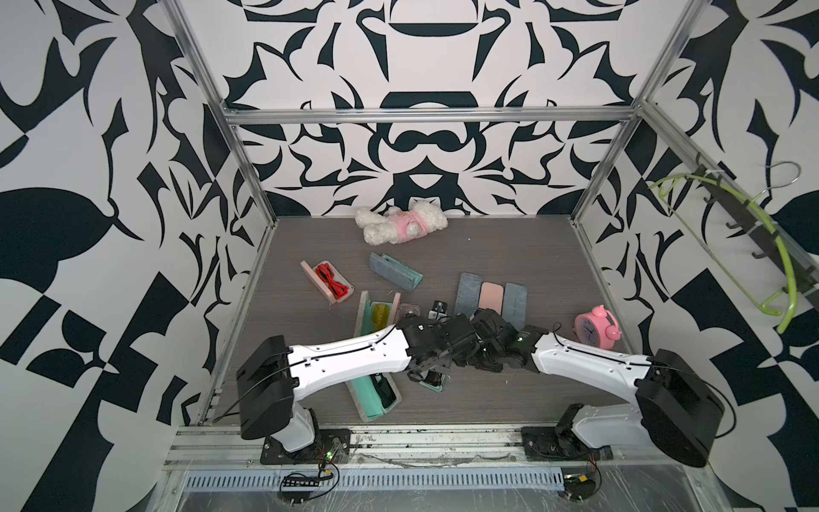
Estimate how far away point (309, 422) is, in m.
0.60
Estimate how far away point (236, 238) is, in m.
1.06
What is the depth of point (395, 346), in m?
0.51
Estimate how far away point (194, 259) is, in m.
0.85
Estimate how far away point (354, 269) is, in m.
1.06
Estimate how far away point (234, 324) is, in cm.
100.1
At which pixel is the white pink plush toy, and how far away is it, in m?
(396, 224), 1.079 m
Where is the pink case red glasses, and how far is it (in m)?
(336, 288), 1.007 m
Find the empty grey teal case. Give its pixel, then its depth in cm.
(388, 267), 99.1 cm
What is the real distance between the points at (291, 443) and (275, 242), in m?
0.75
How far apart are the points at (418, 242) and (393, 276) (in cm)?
19.6
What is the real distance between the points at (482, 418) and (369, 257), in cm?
54.4
